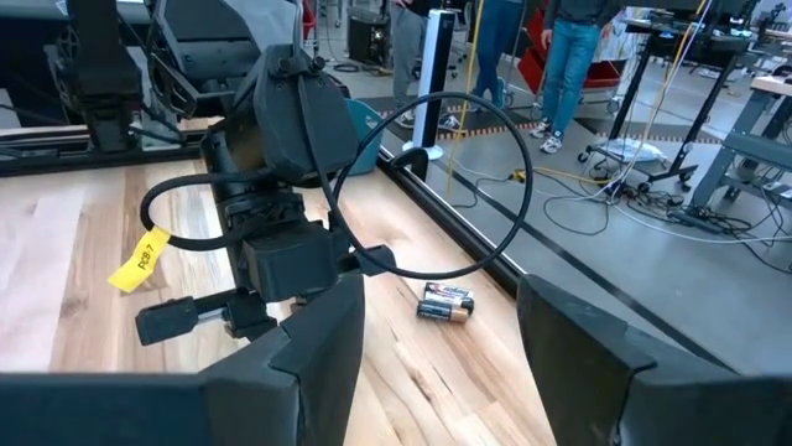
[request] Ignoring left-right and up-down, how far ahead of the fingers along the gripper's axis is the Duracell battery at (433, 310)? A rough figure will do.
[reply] 0.24 meters
